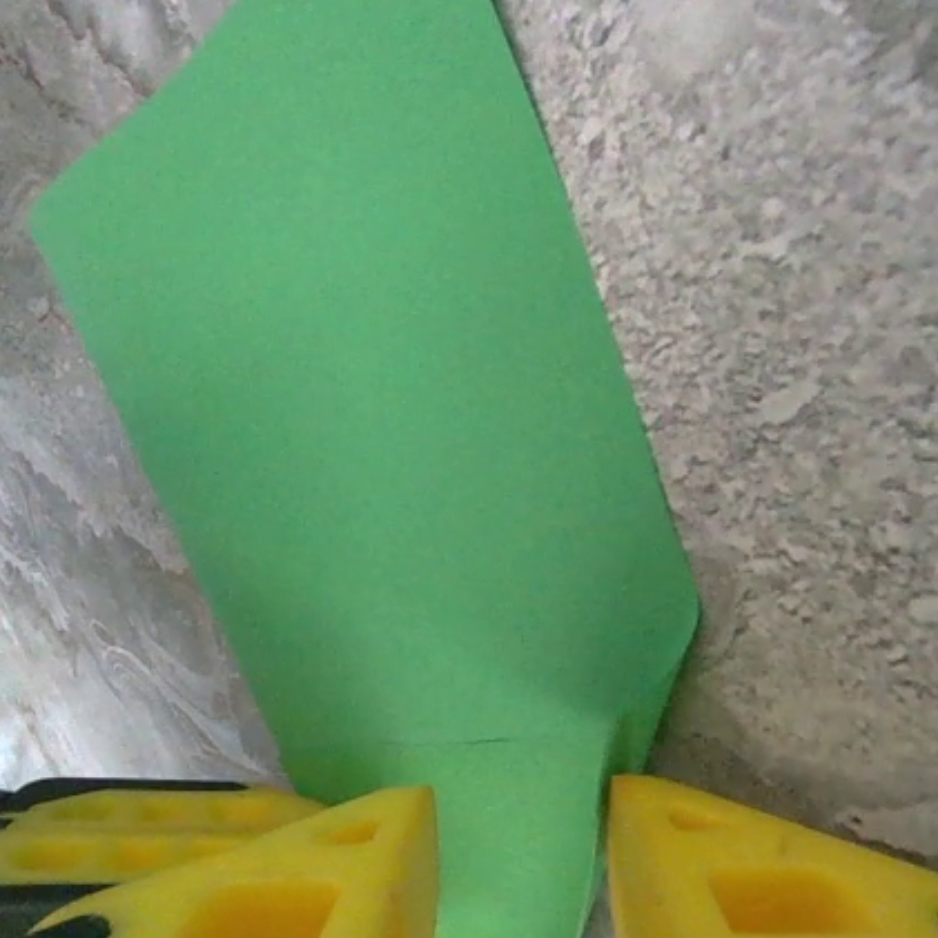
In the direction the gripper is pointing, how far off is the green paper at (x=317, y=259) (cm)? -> 4.5
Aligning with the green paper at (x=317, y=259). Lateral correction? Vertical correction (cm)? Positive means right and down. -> -2.6, -5.1
